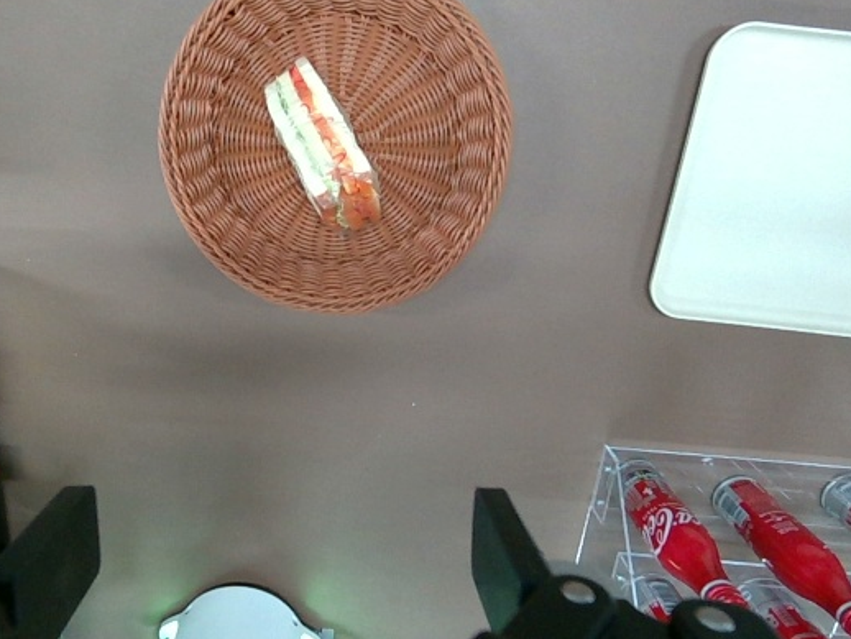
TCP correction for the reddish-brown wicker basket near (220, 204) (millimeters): left by 91 and up by 62
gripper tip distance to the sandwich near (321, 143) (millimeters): 355
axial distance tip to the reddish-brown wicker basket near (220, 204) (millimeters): 430
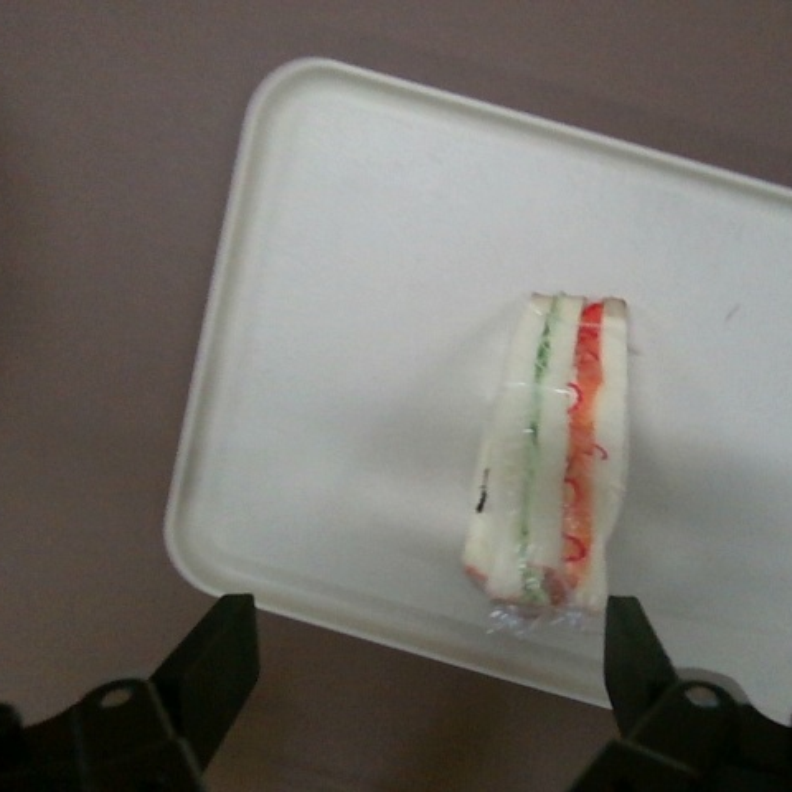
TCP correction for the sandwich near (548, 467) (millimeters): right by 40 and up by 8
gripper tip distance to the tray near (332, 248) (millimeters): 200
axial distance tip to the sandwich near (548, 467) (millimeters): 110
